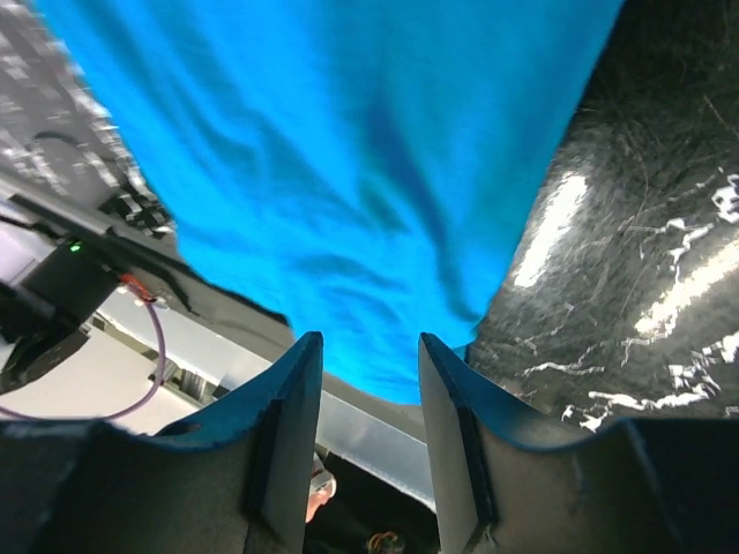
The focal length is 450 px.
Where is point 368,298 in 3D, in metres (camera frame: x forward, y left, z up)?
(0.210, 0.002, -0.008)

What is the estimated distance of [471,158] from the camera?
0.410ft

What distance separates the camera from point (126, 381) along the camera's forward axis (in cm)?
222.2

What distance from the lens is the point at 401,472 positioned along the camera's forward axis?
62.6 centimetres

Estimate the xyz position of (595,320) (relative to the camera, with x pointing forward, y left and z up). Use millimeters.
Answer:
(166, -82, -14)

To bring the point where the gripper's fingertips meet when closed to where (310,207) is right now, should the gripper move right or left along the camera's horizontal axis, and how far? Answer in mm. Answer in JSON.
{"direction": "left", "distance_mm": 22}

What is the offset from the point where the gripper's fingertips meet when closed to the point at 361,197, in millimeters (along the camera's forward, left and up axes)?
(5, 2, 48)

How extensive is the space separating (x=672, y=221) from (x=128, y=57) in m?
0.184

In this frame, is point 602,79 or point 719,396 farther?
point 719,396

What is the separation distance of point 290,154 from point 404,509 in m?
1.099

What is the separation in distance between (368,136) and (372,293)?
88 millimetres

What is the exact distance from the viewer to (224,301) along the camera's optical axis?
0.378 m

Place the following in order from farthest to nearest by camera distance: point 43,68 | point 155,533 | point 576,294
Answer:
point 43,68
point 576,294
point 155,533

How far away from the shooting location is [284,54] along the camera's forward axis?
0.121 meters

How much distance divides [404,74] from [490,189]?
1.60 inches

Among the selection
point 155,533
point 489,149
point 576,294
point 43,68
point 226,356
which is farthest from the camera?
point 226,356

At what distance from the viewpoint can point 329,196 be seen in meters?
0.160

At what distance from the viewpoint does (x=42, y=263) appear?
40.0cm

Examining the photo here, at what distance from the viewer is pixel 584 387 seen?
0.208 meters

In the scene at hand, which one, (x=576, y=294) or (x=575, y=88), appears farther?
(x=576, y=294)

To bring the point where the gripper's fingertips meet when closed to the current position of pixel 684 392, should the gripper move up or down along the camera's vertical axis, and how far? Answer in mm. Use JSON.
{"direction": "down", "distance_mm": 24}

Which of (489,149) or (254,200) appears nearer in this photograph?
(489,149)

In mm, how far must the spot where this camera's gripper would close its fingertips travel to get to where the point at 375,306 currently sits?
65

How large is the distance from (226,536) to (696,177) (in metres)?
0.122

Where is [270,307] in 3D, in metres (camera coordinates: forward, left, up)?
(0.303, 0.069, -0.017)

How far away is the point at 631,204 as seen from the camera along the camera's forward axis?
0.120 m

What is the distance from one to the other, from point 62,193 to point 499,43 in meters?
0.387
